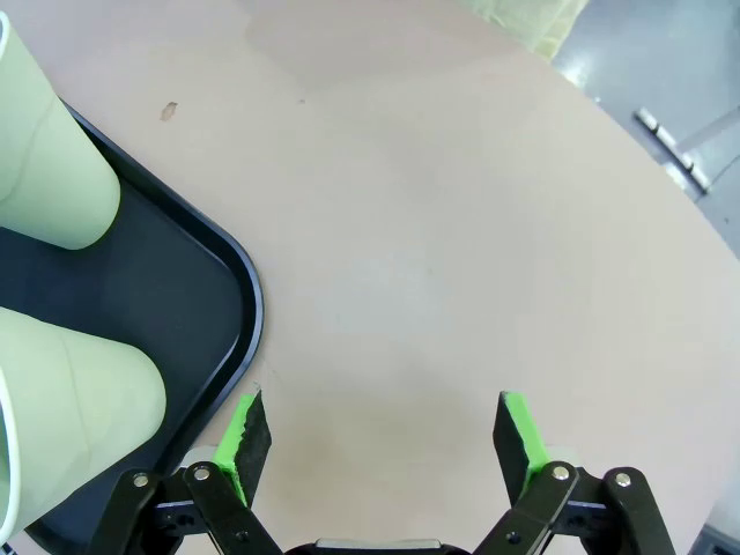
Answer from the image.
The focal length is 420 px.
What is the depth value of the surface at (93, 530) (centimeters)? A rough figure will do. Just the number. 21
Camera-to-tray at (221, 313) range (centimeters)? A rough figure will do. Just the number. 24
between the surface at (687, 95) and the surface at (241, 394) which is further from camera surface at (687, 95)
